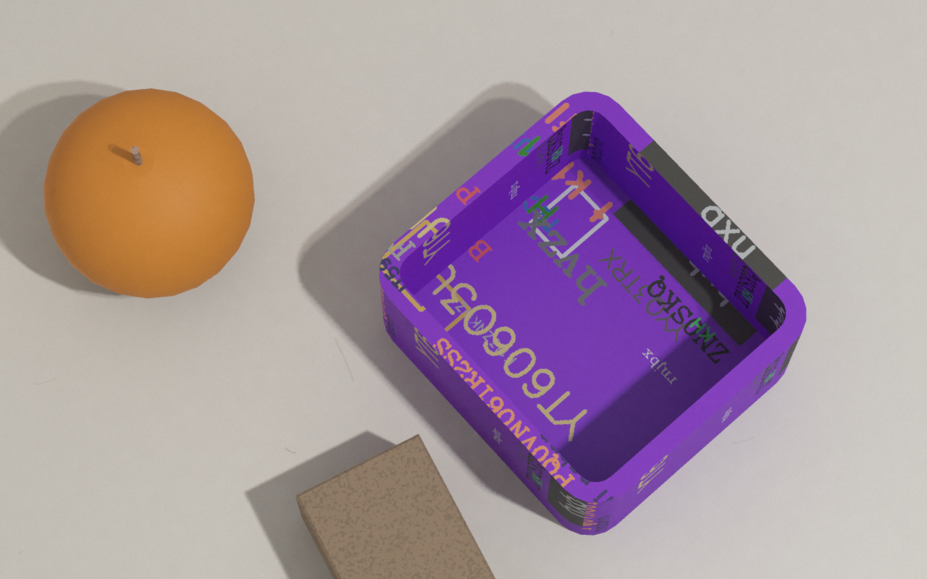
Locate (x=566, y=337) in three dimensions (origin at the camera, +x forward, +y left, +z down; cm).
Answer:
(84.9, -3.2, 1.5)

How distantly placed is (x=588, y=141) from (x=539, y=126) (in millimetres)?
32

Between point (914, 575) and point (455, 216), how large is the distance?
177 mm

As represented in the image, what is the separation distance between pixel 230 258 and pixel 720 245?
14.8 cm

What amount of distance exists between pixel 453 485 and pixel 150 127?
0.143 meters

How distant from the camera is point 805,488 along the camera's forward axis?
0.839 meters

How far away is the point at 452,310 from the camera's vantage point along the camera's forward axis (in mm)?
852

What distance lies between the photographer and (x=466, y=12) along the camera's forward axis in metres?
0.884

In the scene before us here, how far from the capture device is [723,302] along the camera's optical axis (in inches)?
33.57

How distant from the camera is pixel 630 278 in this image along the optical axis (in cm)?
85.5

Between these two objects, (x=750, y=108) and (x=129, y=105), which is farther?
(x=750, y=108)

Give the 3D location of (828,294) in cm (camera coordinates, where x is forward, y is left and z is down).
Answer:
(85.7, -11.3, 0.1)

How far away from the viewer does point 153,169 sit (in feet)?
2.646

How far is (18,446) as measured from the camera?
84.3 cm

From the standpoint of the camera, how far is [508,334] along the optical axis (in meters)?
0.850

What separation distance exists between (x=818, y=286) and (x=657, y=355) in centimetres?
5.6

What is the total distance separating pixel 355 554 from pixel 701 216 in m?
0.143

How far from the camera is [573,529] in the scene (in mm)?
831

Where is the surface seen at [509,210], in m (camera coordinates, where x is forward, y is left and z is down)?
(0.857, -0.014, -0.025)
